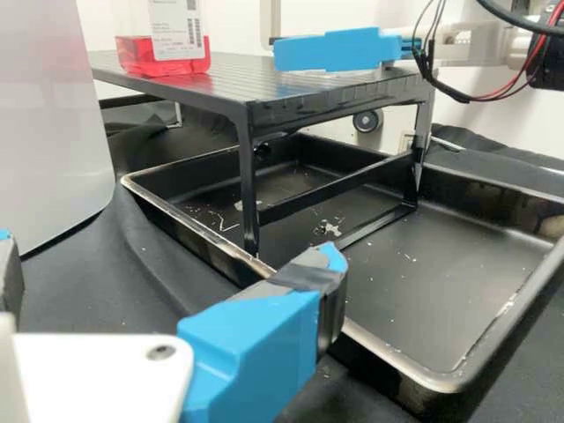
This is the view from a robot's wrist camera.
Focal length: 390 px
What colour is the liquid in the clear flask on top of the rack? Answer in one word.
Red
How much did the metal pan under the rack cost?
I can't tell what the pan cost from a photo.
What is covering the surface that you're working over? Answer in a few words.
Dark, wrinkled fabric
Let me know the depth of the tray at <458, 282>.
I'd estimate 0.328 m.
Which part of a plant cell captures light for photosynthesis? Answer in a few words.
The chloroplast
